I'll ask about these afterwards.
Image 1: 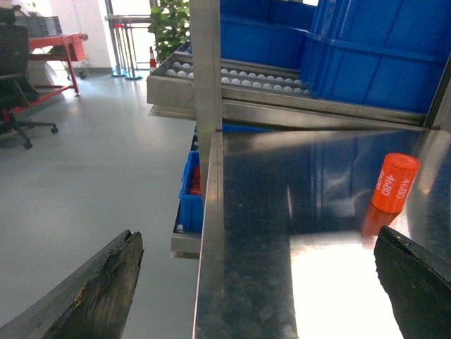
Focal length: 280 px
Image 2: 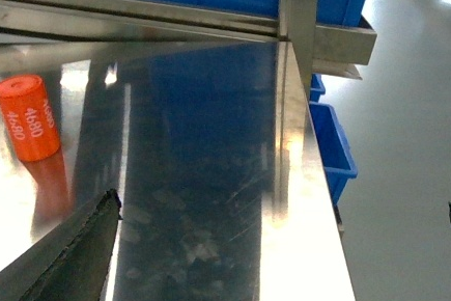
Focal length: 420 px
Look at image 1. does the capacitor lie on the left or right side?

right

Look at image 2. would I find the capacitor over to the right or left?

left

